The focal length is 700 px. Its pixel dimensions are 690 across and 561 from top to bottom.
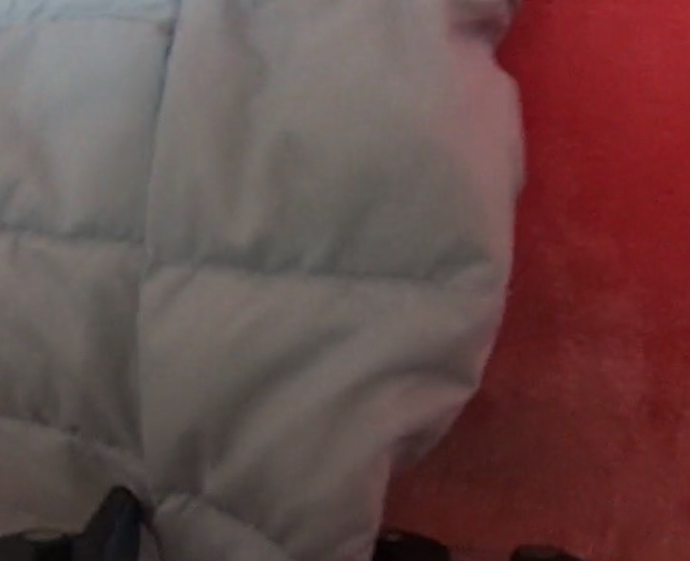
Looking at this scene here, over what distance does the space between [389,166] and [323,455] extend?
0.036 m

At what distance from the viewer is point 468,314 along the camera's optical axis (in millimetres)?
83

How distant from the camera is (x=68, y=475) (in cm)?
11.5

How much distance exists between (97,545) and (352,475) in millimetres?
35

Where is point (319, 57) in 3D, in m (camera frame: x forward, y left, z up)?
(0.093, 0.003, 0.030)

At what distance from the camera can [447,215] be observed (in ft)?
0.273

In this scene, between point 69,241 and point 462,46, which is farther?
point 69,241

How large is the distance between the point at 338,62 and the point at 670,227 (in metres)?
0.053

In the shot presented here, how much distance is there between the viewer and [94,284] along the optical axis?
0.108 metres

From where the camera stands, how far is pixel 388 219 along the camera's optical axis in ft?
0.282

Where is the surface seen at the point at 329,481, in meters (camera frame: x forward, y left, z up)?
(0.083, 0.002, -0.024)

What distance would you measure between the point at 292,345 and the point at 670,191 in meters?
0.061

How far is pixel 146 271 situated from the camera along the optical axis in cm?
10.0

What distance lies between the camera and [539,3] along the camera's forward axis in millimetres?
115

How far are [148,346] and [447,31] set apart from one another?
2.31 inches

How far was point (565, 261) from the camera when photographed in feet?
0.341

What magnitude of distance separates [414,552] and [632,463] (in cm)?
3.8

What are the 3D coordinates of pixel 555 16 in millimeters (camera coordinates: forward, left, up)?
(113, -37, 45)

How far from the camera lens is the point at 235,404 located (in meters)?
0.090
